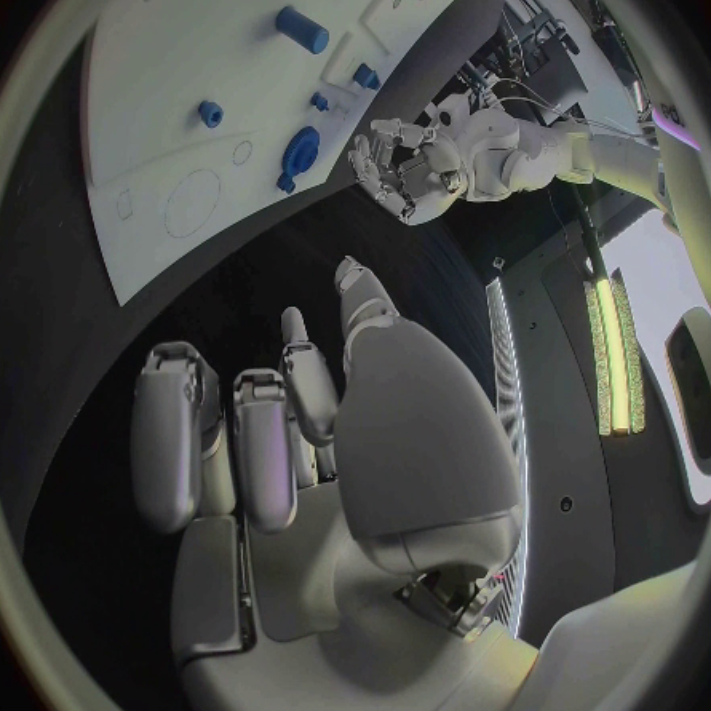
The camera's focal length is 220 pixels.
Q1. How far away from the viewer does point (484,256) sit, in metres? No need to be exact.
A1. 2.80m

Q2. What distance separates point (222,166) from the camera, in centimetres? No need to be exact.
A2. 15cm

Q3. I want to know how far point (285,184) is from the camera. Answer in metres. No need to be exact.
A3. 0.25m

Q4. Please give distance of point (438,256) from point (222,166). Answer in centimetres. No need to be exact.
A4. 210cm

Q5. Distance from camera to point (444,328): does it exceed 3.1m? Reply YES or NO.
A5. NO

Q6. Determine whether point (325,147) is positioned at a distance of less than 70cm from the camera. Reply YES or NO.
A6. YES

